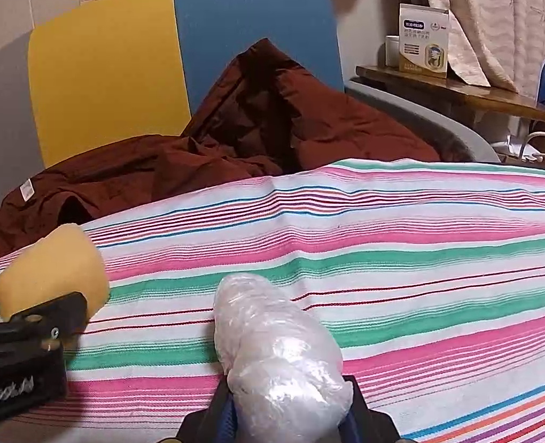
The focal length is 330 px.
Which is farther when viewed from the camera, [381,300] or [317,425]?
[381,300]

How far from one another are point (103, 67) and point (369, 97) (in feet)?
1.96

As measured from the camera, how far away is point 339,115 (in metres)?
0.54

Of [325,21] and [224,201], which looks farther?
[325,21]

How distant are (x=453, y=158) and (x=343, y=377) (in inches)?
18.46

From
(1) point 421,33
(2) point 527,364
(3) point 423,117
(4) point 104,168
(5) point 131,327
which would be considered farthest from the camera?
(1) point 421,33

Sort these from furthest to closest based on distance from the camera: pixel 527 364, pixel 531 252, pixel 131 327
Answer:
pixel 531 252
pixel 131 327
pixel 527 364

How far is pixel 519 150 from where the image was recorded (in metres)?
0.70

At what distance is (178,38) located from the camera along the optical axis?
65.3 centimetres

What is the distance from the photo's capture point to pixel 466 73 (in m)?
0.83

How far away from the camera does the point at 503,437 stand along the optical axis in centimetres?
8.3

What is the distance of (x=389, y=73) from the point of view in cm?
89.2

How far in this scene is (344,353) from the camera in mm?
128

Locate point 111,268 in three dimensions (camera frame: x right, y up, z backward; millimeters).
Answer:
(-105, -26, -194)

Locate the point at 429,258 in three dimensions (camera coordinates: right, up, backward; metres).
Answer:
(0.092, -0.018, -0.176)

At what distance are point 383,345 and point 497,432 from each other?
0.06 m

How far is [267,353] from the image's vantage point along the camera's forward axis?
9.8 cm

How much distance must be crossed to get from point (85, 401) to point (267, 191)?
0.616ft

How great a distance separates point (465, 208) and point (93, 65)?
78.0 cm

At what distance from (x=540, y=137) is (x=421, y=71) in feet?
1.33

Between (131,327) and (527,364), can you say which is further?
(131,327)

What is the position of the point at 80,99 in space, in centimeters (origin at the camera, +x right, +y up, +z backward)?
(-44.0, 31.1, -63.7)

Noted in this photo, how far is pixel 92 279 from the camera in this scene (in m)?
0.16
